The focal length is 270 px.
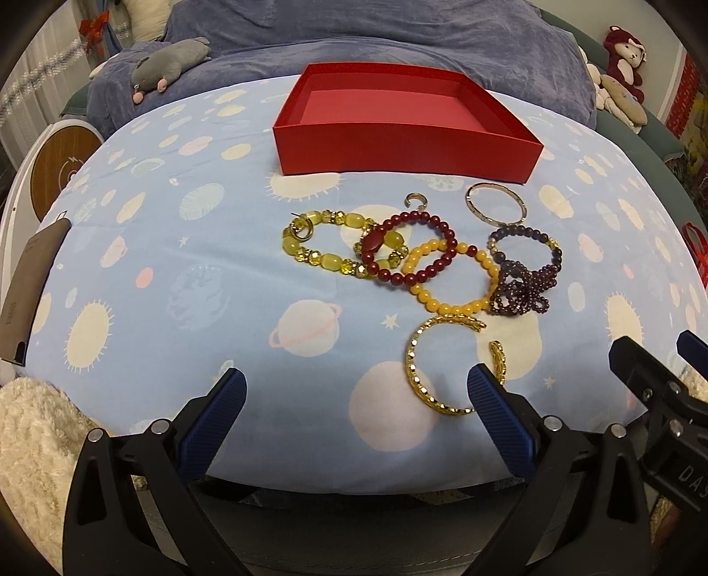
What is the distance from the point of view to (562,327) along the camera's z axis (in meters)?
0.148

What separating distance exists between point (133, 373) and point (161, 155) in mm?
291

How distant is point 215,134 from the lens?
0.277 metres

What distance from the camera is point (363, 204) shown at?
0.659 ft

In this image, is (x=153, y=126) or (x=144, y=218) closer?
(x=144, y=218)

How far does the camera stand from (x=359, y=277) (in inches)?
6.55

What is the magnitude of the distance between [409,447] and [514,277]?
13.1cm

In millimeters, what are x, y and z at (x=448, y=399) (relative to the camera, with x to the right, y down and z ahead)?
(49, 59, 130)

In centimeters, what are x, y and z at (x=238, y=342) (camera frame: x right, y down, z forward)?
(-6.7, 3.2, 14.6)

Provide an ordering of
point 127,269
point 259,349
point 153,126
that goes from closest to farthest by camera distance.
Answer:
point 259,349, point 127,269, point 153,126

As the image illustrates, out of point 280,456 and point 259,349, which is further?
point 259,349

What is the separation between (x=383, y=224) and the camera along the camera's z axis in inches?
6.97

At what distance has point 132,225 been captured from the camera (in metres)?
0.199

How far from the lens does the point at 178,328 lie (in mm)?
149

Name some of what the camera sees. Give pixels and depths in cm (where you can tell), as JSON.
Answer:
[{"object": "blue planet-print cloth", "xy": [177, 266], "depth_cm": 17.3}, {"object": "small ring", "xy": [416, 202]}, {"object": "pale yellow-green bracelet", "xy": [328, 262]}, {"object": "yellow bead bracelet", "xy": [447, 306]}, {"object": "dark red bead bracelet", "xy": [412, 248]}, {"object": "thin gold bangle", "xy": [496, 204]}]

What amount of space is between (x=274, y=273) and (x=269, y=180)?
102 mm

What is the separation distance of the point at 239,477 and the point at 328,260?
139 mm

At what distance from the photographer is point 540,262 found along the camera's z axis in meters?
0.176
